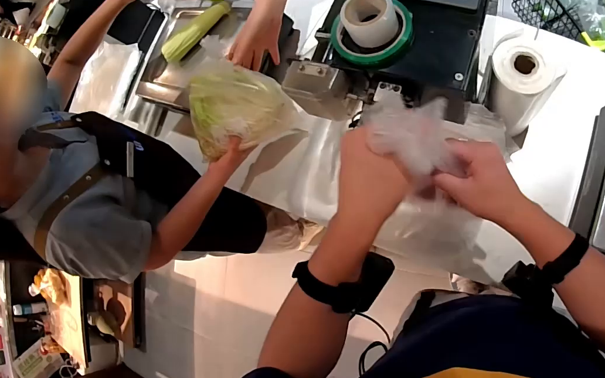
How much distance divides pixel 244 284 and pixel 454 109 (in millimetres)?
1546

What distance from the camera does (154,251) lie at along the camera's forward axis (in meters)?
0.718

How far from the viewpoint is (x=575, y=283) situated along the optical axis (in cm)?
29.4

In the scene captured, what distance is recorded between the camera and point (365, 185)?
0.329 m

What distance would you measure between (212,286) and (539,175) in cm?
163.1

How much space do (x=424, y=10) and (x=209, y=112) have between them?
0.441 m

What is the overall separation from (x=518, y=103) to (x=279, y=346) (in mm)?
481

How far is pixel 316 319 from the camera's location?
1.178ft

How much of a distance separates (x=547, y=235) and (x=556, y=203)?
0.375 metres

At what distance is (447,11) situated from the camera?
13.98 inches

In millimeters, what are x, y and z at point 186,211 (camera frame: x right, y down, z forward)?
(-253, 45, 754)

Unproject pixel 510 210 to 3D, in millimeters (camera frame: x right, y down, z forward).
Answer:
(226, 22, 349)

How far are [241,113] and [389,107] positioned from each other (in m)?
0.409

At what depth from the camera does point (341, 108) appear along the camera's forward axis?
0.428 metres

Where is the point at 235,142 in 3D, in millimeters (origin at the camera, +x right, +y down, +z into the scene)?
(-139, -93, 720)

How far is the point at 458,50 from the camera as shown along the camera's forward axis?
350 mm

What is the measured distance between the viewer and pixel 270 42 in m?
0.669

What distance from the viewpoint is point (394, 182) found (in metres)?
0.322

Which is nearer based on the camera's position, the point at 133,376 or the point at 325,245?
the point at 325,245
